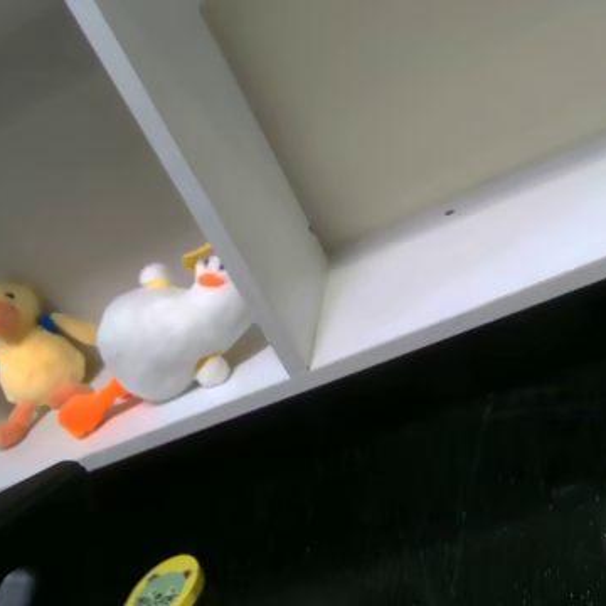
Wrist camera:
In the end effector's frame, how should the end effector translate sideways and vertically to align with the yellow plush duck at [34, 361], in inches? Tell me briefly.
Move 10.4 inches left and 6.8 inches down.

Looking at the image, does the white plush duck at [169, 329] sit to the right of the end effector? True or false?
false

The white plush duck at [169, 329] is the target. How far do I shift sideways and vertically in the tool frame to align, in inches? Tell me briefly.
You'd move 4.8 inches left and 4.0 inches down.

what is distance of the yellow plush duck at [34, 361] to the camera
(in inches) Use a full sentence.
The camera is separated from the yellow plush duck at [34, 361] by 17.4 inches.

